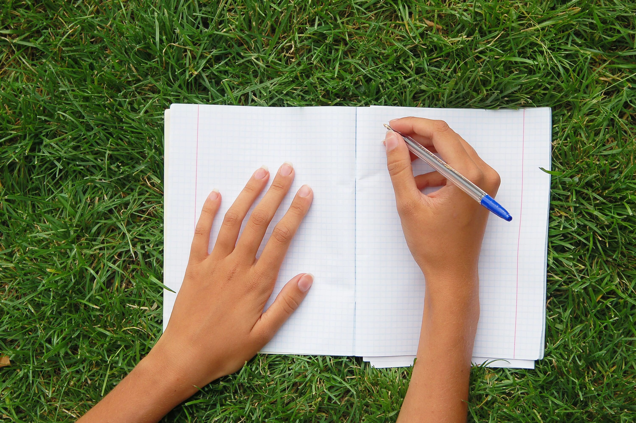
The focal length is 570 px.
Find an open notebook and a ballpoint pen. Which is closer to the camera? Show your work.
Open notebook: pixel (367, 222), depth ≈ 51.4 cm
Ballpoint pen: pixel (454, 175), depth ≈ 46.1 cm
Comparison: 46.1 < 51.4
Closer: ballpoint pen
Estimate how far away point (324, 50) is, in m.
0.518
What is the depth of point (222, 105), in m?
0.518
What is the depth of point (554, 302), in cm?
51.6
